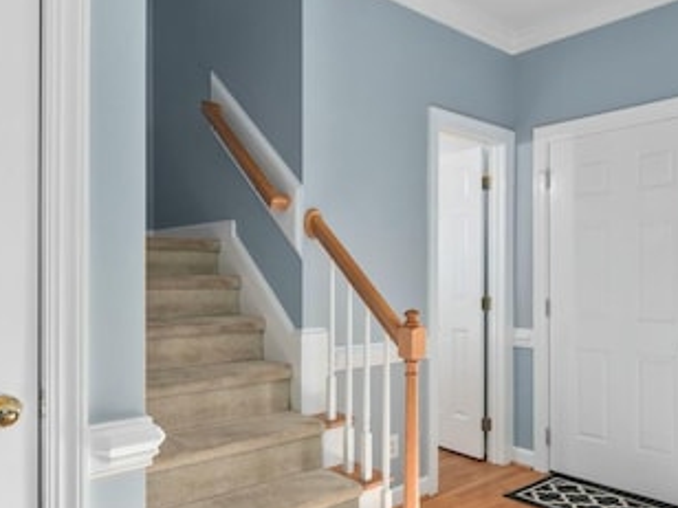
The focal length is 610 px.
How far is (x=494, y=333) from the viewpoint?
143 inches

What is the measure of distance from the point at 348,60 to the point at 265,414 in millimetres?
1664

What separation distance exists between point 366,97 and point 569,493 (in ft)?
7.53

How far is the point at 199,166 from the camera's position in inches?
136

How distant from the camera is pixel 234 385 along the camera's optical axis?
2.53 m

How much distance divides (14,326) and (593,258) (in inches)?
111

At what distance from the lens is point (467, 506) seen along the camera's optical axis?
9.74ft

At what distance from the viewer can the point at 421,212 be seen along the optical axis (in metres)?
3.18

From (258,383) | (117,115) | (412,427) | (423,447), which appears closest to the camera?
(117,115)

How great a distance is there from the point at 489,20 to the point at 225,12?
4.83ft

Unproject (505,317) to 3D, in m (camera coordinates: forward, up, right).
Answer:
(3.59, -0.39, 1.01)

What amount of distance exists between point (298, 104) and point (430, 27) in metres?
1.00

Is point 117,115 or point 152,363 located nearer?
point 117,115

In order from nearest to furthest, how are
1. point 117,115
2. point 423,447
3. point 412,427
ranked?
point 117,115 → point 412,427 → point 423,447

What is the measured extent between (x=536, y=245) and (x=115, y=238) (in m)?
2.65

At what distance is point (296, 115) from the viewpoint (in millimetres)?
2771

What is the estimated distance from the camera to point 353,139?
9.58ft

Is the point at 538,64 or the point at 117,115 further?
the point at 538,64

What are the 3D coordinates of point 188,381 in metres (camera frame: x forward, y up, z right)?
(2.41, -0.50, -0.57)

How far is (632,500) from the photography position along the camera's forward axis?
2.98m

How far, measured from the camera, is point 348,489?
2267 millimetres

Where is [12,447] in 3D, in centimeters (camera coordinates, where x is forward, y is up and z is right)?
(128, -39, -65)
